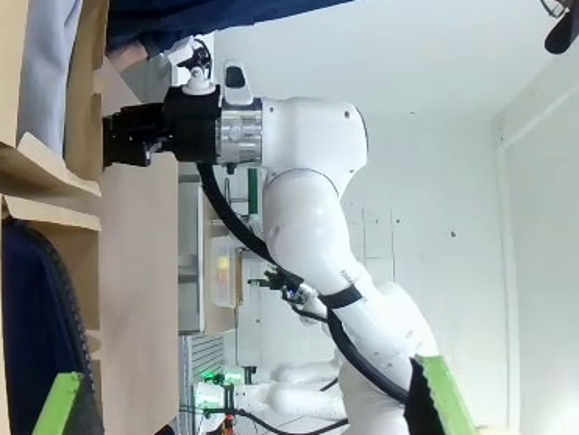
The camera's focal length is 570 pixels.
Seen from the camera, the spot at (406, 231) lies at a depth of 150 inches.
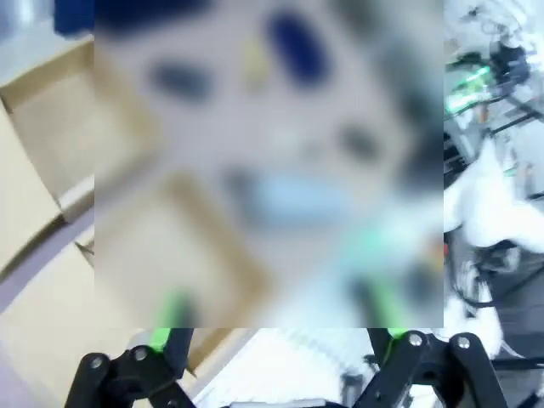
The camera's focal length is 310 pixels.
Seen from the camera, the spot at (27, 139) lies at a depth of 15 inches.
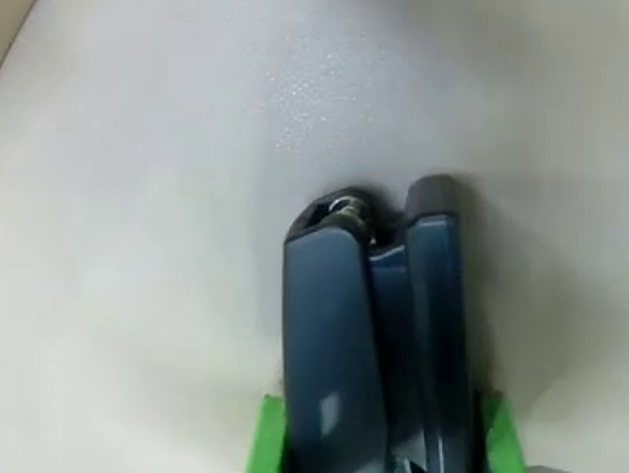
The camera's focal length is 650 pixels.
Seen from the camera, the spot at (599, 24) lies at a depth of 5 inches.
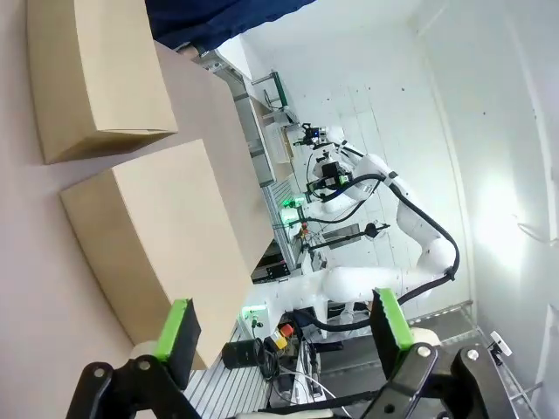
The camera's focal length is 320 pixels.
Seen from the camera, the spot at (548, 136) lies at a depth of 60 inches.
